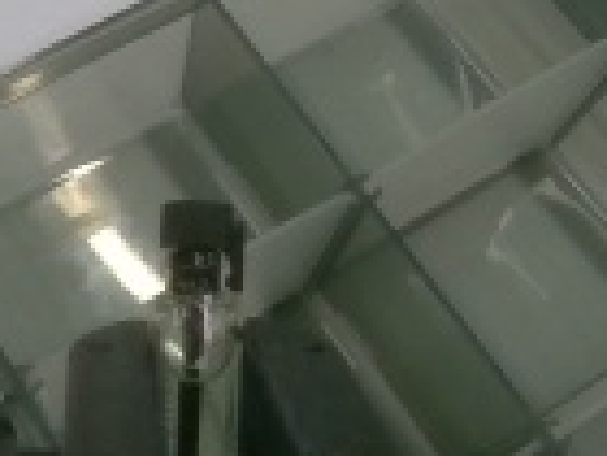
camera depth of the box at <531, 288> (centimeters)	20.4
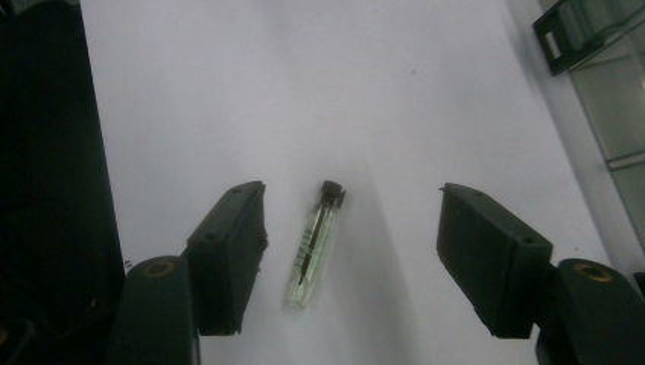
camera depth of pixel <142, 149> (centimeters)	14.6
